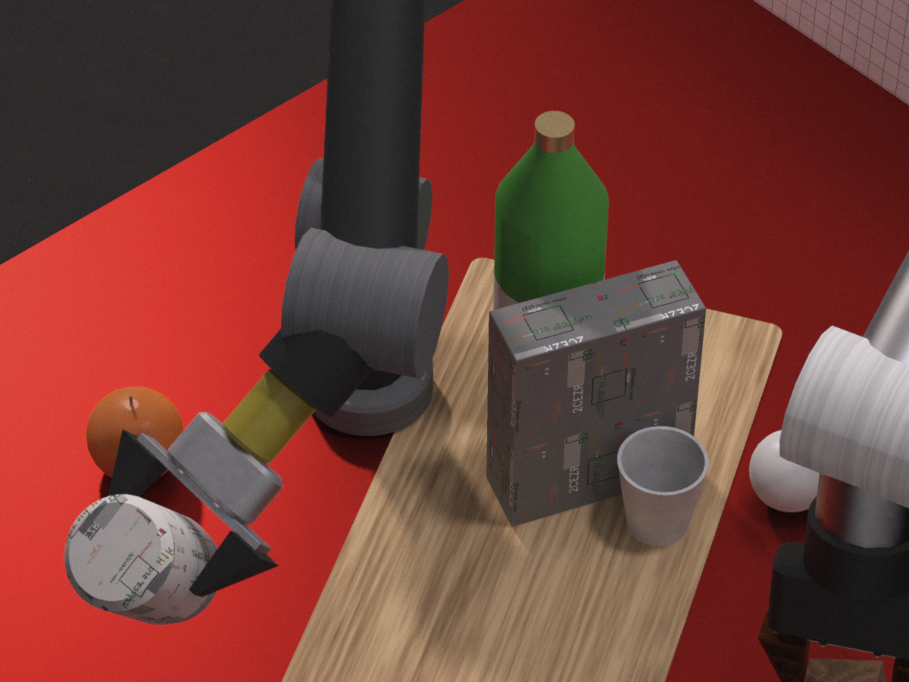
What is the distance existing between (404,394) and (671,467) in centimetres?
22.9

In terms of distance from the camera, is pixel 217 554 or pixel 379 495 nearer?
pixel 217 554

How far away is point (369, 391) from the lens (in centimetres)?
234.6

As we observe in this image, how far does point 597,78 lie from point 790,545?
3.211 ft

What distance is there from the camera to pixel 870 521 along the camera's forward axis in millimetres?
1688

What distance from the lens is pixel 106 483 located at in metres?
2.325

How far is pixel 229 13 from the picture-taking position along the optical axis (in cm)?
389.7

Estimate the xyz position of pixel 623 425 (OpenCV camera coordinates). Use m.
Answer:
(0.133, 0.067, 2.252)

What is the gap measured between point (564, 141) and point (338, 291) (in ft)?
1.321

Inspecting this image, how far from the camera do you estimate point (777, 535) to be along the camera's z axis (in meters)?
2.289

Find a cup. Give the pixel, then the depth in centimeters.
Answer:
(660, 483), 229.9 centimeters

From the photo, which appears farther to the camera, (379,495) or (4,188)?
(4,188)

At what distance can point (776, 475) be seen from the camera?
2.262 m

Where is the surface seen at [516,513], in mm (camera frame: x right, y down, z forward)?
(49, 137, 2281)

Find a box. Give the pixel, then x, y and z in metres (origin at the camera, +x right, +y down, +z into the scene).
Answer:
(587,385), at (0.102, 0.034, 2.201)

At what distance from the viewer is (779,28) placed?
2717mm

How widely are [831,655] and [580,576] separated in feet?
0.675

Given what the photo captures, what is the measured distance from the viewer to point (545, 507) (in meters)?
2.290

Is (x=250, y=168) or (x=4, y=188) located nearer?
(x=250, y=168)
